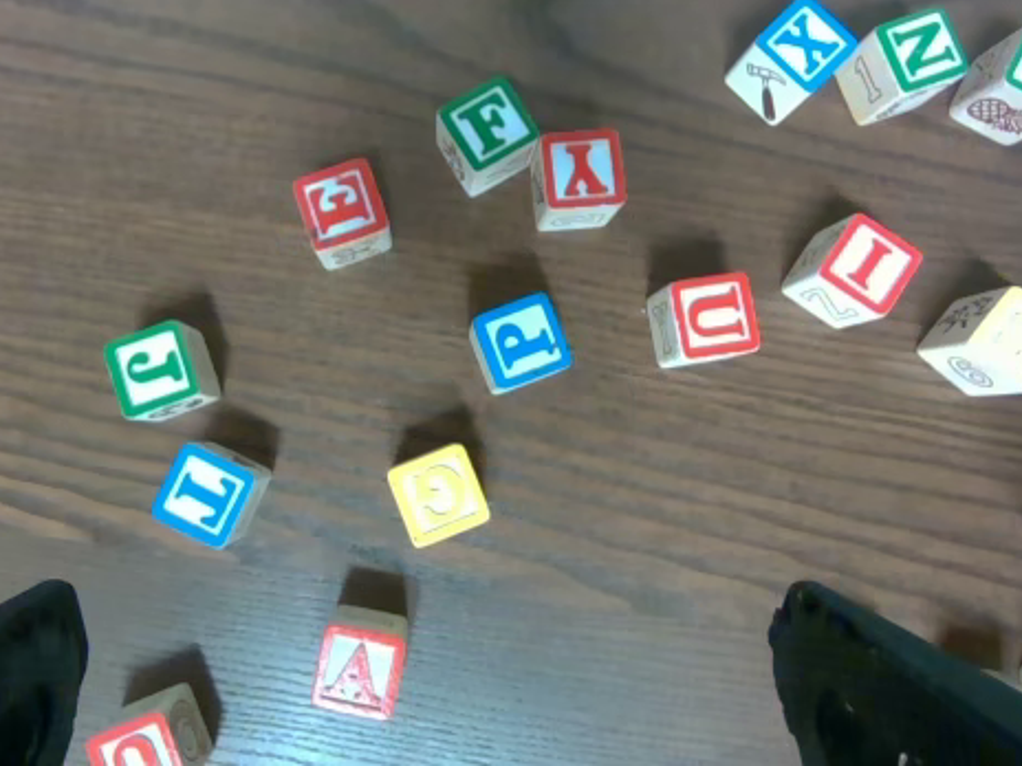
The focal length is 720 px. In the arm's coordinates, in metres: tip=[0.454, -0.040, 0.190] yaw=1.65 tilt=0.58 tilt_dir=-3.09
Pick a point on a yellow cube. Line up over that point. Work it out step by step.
Yellow cube: at (432, 480)
Spot straight below the gripper: (411, 518)
Gap right in the image ≈ 0.008 m
Gap up in the image ≈ 0.013 m
Image right, in the arm's axes = (cos(yaw), sin(yaw)) = (cos(1.65), sin(1.65)) = (-0.079, 0.997)
Image up, in the arm's axes = (-sin(yaw), cos(yaw)) = (-0.997, -0.079)
Move = gap right * image right + gap up * image up = 0.008 * (-0.079, 0.997) + 0.013 * (-0.997, -0.079) = (-0.014, 0.007) m
New position = tip + move = (0.454, -0.040) + (-0.014, 0.007) = (0.440, -0.033) m
Distance to move = sqrt((-0.014)^2 + 0.007^2) = 0.016 m
Lined up already (within 0.02 m)? 0.016 < 0.02, so yes
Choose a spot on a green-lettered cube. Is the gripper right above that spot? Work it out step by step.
Green-lettered cube: at (159, 357)
Spot straight below the gripper: (411, 518)
Gap right in the image ≈ -0.094 m
Gap up in the image ≈ 0.059 m
Image right, in the arm's axes = (cos(yaw), sin(yaw)) = (cos(1.65), sin(1.65)) = (-0.079, 0.997)
Image up, in the arm's axes = (-sin(yaw), cos(yaw)) = (-0.997, -0.079)
Move = gap right * image right + gap up * image up = -0.094 * (-0.079, 0.997) + 0.059 * (-0.997, -0.079) = (-0.051, -0.098) m
New position = tip + move = (0.454, -0.040) + (-0.051, -0.098) = (0.403, -0.138) m
Distance to move = sqrt((-0.051)^2 + (-0.098)^2) = 0.110 m
Lined up (within 0.02 m)? 0.110 >= 0.02, so no
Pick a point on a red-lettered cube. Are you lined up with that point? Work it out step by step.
Red-lettered cube: at (335, 192)
Spot straight below the gripper: (411, 518)
Gap right in the image ≈ -0.029 m
Gap up in the image ≈ 0.122 m
Image right, in the arm's axes = (cos(yaw), sin(yaw)) = (cos(1.65), sin(1.65)) = (-0.079, 0.997)
Image up, in the arm's axes = (-sin(yaw), cos(yaw)) = (-0.997, -0.079)
Move = gap right * image right + gap up * image up = -0.029 * (-0.079, 0.997) + 0.122 * (-0.997, -0.079) = (-0.119, -0.039) m
New position = tip + move = (0.454, -0.040) + (-0.119, -0.039) = (0.335, -0.079) m
Distance to move = sqrt((-0.119)^2 + (-0.039)^2) = 0.125 m
Lined up (within 0.02 m)? 0.125 >= 0.02, so no
